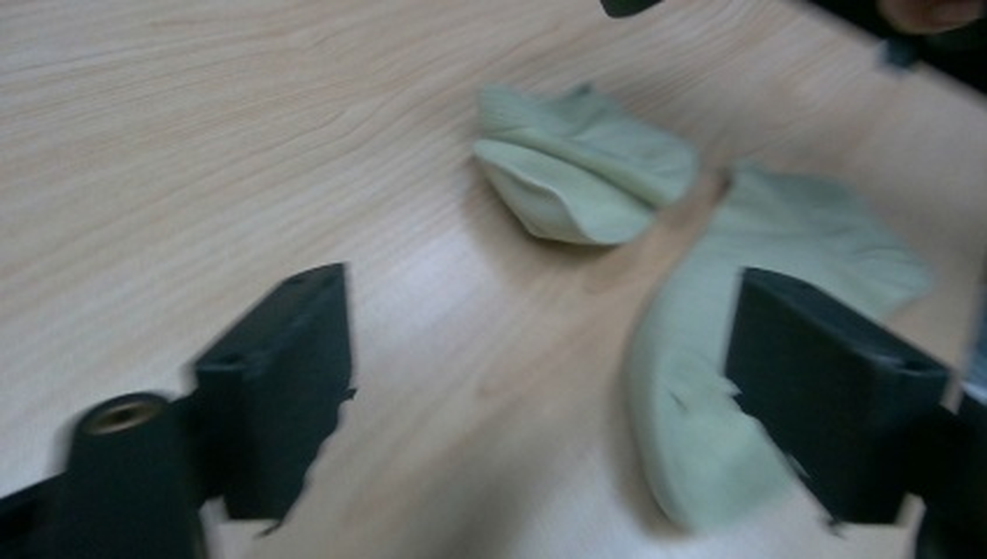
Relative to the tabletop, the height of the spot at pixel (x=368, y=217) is 0.0 cm.
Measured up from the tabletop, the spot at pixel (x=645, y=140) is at 1.6 cm.
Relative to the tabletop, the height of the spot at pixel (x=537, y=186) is 2.0 cm.
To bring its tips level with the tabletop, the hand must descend 5.1 cm.
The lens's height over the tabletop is 14.4 cm.
